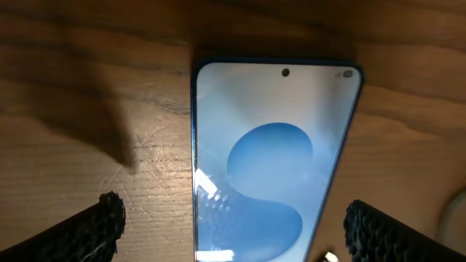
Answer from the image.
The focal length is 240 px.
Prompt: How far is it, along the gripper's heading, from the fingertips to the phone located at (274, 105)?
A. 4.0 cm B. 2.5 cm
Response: B. 2.5 cm

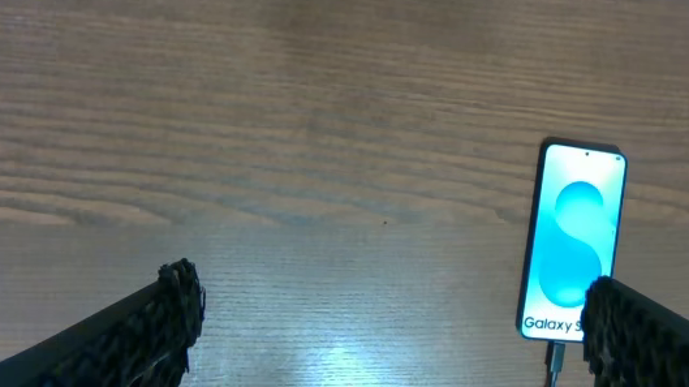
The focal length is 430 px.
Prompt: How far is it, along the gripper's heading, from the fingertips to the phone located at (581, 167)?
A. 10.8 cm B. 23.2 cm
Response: B. 23.2 cm

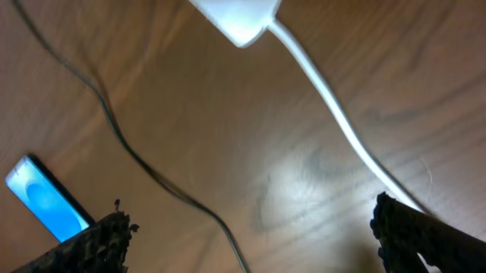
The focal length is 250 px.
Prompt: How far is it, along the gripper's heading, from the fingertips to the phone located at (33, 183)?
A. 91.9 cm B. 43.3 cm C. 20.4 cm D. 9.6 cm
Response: C. 20.4 cm

